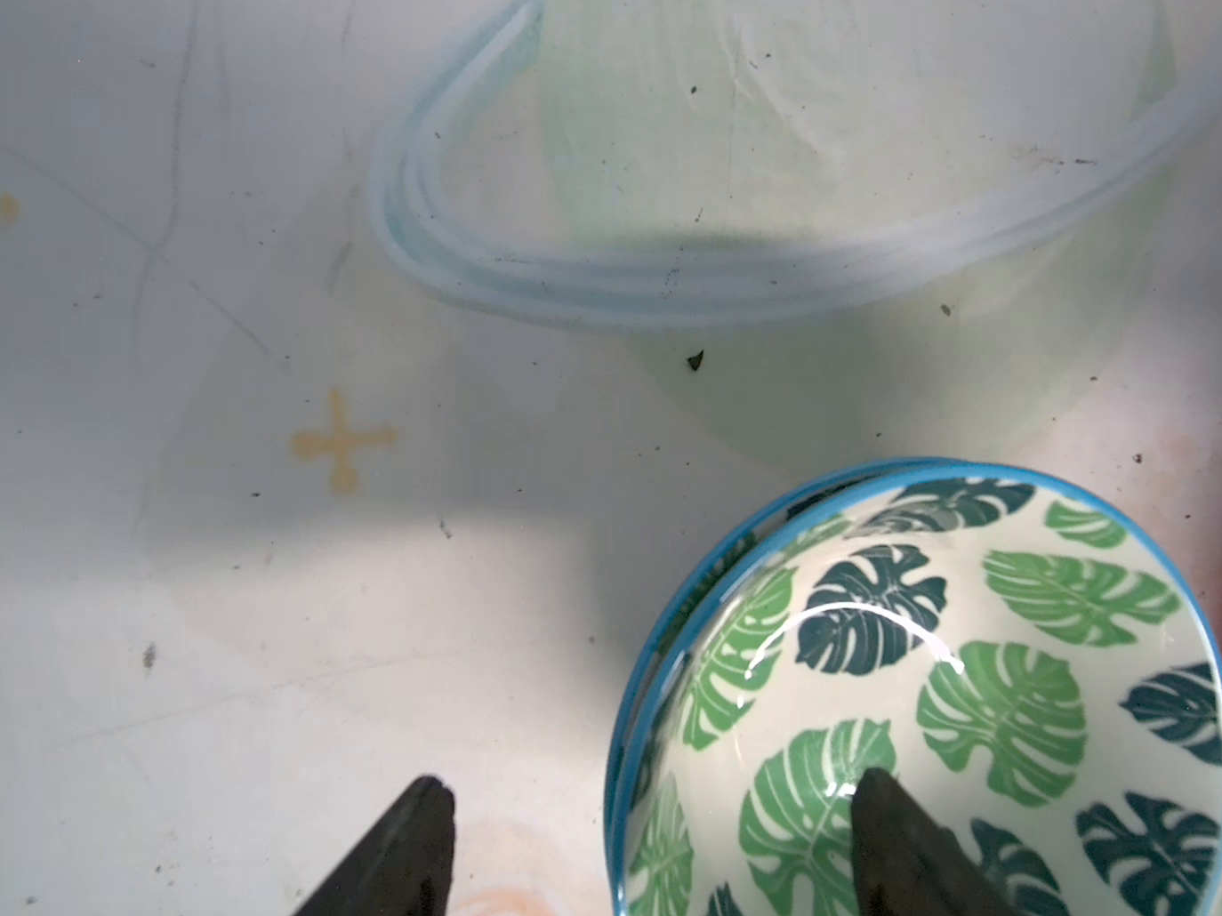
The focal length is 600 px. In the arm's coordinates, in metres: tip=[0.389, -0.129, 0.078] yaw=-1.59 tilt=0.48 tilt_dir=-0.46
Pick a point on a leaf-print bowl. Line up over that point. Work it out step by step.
Leaf-print bowl: pixel (956, 632)
Spot straight below the gripper: (599, 627)
Gap right in the image ≈ 0.085 m
Gap up in the image ≈ 0.002 m
Image right, in the arm's axes = (cos(yaw), sin(yaw)) = (cos(-1.59), sin(-1.59)) = (-0.019, -1.000)
Image up, in the arm's axes = (-sin(yaw), cos(yaw)) = (1.000, -0.019)
Move = gap right · image right + gap up · image up = 0.085 · (-0.019, -1.000) + 0.002 · (1.000, -0.019) = (0.000, -0.085) m
Goal = tip + move = (0.389, -0.129) + (0.000, -0.085) = (0.389, -0.214) m
Distance to move = √(0.000² + (-0.085)²) = 0.085 m
Lined up before moving (within 0.02 m)? 0.085 ≥ 0.02, so no
